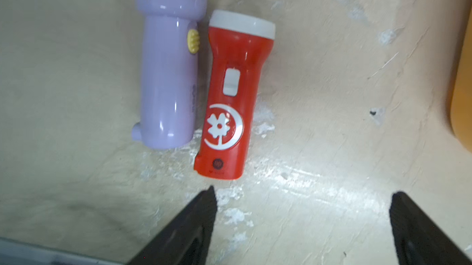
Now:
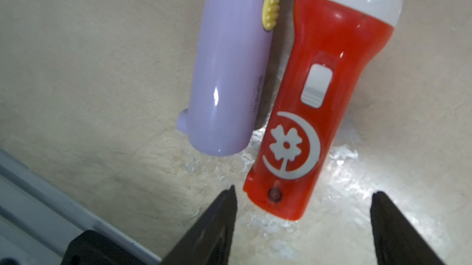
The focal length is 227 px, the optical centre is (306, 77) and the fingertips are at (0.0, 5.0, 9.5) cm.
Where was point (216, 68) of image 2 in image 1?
[160, 85]
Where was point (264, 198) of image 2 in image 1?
[210, 169]
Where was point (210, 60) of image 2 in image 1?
[154, 81]
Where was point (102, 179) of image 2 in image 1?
[55, 213]
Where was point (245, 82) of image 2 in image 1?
[183, 91]
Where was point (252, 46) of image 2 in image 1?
[184, 65]
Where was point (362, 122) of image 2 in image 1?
[273, 104]
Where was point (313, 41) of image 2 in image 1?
[225, 55]
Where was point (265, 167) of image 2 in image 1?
[208, 146]
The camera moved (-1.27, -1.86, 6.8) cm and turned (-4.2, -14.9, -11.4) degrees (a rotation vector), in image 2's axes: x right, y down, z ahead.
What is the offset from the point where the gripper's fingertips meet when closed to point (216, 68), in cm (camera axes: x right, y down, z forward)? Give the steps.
In image 1: (160, 85)
Lens distortion: small
Without the rotation = (160, 85) rotated by (4.2, 14.9, 11.4) degrees = (235, 48)
Shift in y = 48 - 68 = -20 px
Pixels from centre = 48 - 77 = -29 px
Depth = (focal length * move down - pixels from centre * move ahead) / shift = (227 * (-1.86) - (-29) * 6.8) / (-20) = (-422.22 - (-197.2)) / (-20) = -225.02 / (-20) = 11.3 cm
Right of the camera = (x - centre x) * depth / focal length = (216 - 306) * 11.3 / 227 = -4.5 cm
Down from the camera = (y - centre y) * depth / focal length = (68 - 77) * 11.3 / 227 = -0.4 cm
From the fingertips = (right, down, depth) - fingertips = (-4.5, -0.4, 11.3) - (0.0, 5.0, 9.5) = (-4.5, -5.4, 1.8) cm
Is that point where the fingertips would close? no
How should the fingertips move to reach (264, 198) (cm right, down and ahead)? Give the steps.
In image 1: (210, 169)
Lens distortion: small
Without the rotation = (210, 169) rotated by (4.2, 14.9, 11.4) degrees = (262, 131)
Shift in y = 131 - 198 = -67 px
Pixels from centre = 131 - 77 = 54 px
Depth = (focal length * move down - pixels from centre * move ahead) / shift = (227 * (-1.86) - 54 * 6.8) / (-67) = (-422.22 - 367.2) / (-67) = -789.42 / (-67) = 11.8 cm
Right of the camera ≈ -2.2 cm
Down from the camera ≈ 5.9 cm
From the fingertips = (right, down, depth) - fingertips = (-2.2, 5.9, 11.8) - (0.0, 5.0, 9.5) = (-2.2, 0.9, 2.3) cm
Is that point where the fingertips would close? no
